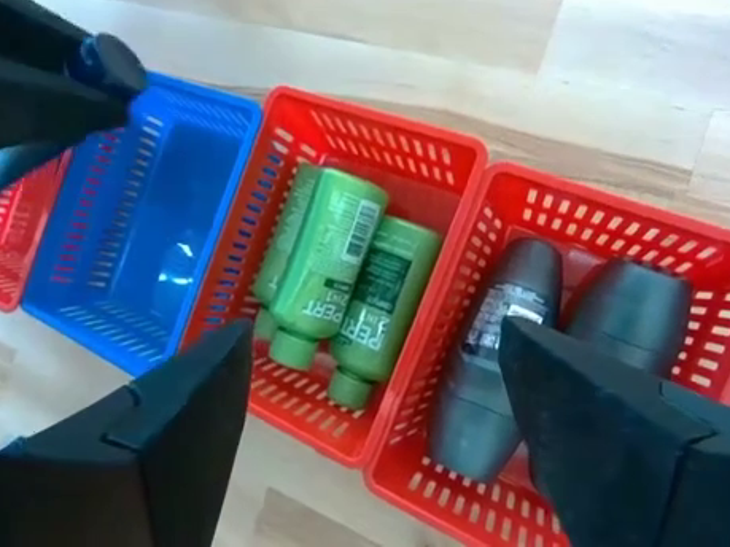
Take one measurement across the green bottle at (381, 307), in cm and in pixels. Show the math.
True size ~ 9.9 cm
Edge pixels: (342, 405), (416, 224)
Size in pixels = sqrt((416 - 342)**2 + (405 - 224)**2) = 196 px
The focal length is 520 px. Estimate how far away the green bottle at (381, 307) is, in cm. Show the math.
Distance from the camera = focal length * true size / size in pixels = 520 * 9.9 / 196 = 26.3 cm
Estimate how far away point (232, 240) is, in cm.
26.9
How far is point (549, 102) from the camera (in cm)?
27.1
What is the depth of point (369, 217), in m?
0.254
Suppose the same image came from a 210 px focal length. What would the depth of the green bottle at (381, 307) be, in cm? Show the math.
Distance from the camera = focal length * true size / size in pixels = 210 * 9.9 / 196 = 10.6 cm
